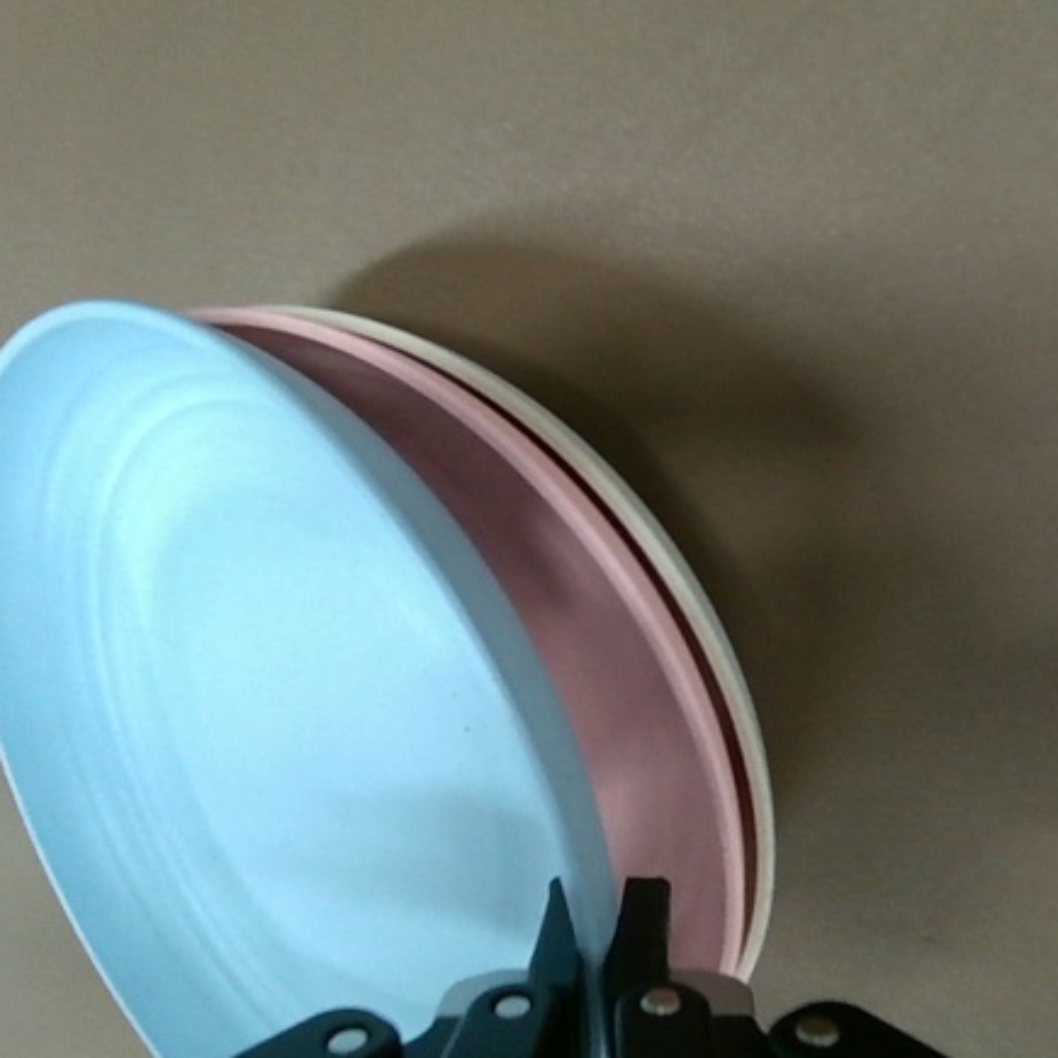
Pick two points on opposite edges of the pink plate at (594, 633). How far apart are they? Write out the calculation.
True size ≈ 12.7 cm
Opposite edges: (338, 330), (745, 879)
Size in the image = √((745 − 338)² + (879 − 330)²) = 683 px
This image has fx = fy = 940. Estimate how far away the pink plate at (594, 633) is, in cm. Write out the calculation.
Distance = focal length × true size ÷ size in the image = 940 × 12.7 ÷ 683 = 17.5 cm
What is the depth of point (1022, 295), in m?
0.151
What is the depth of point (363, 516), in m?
0.191
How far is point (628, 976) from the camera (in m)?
0.127
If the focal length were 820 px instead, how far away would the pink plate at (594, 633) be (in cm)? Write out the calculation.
Distance = focal length × true size ÷ size in the image = 820 × 12.7 ÷ 683 = 15.2 cm
